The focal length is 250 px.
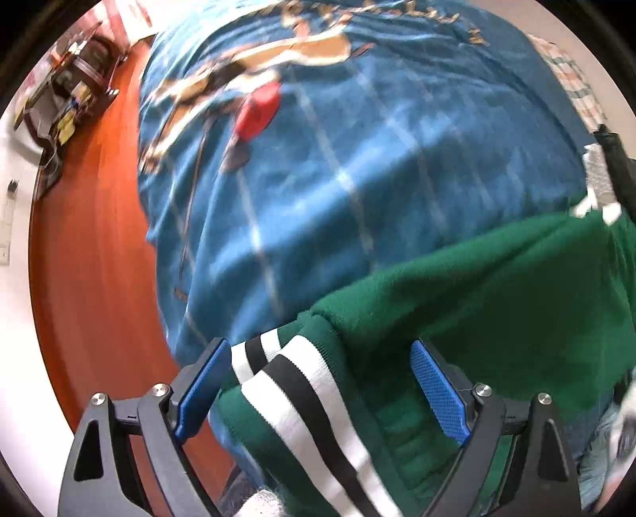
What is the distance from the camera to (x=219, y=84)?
0.544ft

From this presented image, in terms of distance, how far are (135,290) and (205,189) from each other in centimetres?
68.1

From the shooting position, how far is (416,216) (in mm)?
163

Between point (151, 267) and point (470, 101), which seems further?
point (151, 267)

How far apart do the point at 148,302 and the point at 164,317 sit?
0.592 meters

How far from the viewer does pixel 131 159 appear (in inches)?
25.22

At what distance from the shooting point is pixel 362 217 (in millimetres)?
156

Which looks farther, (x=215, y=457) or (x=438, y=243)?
(x=215, y=457)

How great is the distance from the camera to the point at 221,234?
155 millimetres

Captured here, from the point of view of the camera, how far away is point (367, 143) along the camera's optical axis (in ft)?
0.546

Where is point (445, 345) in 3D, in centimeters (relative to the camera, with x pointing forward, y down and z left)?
(12.7, 4.6, -7.6)

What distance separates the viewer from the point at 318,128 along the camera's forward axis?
0.541 ft

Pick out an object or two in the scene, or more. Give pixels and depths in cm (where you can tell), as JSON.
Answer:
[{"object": "black-and-white striped hem", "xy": [302, 398]}, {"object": "blue striped bedspread", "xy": [358, 159], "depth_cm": 16.3}, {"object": "dark wooden stand", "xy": [68, 88]}, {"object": "green sweater", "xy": [477, 310], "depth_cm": 12.8}, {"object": "red-brown wooden floor", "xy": [92, 239]}, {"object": "plaid cloth", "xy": [572, 80]}]

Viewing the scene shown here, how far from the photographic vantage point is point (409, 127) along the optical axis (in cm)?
17.2

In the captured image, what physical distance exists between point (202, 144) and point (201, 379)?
0.573 ft

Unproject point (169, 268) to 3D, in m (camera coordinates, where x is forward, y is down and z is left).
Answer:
(0.168, -0.001, 0.119)

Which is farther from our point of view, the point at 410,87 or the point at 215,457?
the point at 215,457

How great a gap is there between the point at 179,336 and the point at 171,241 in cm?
7.4
